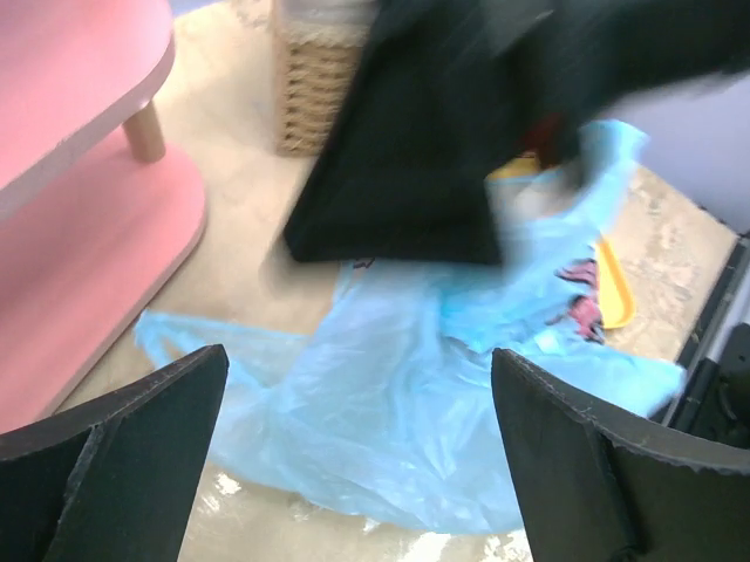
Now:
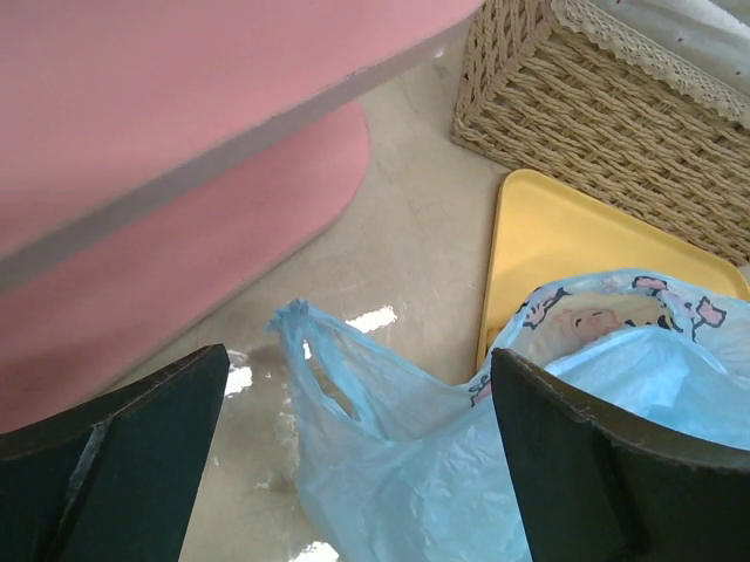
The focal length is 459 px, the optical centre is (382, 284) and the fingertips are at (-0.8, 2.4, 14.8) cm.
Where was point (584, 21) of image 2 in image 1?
[303, 35]
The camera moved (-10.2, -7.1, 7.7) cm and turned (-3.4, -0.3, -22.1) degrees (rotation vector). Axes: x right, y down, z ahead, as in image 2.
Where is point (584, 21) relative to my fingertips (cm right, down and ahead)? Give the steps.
Match in image 1: (303, 35)
Lens distortion: small
With the camera's turn undone = (303, 35) rotated by (3.4, 0.3, 22.1) degrees = (411, -12)
Disparity in x = 411 - 584 = -173 px
Pixels from centre = 411 - 382 = 29 px
Depth = (focal length * move right - pixels from centre * move ahead) / disparity = (459 * (-10.2) - 29 * 7.7) / (-173) = (-4681.8 - 223.3) / (-173) = -4905.1 / (-173) = 28.4 cm
Right of the camera ~ 12.6 cm
Down from the camera ~ -16.6 cm
Offset = (right, down, depth) - fingertips = (12.6, -16.6, 28.4) - (-0.8, 2.4, 14.8) = (13.4, -19.0, 13.6) cm
Would the fingertips close on that exact spot? no
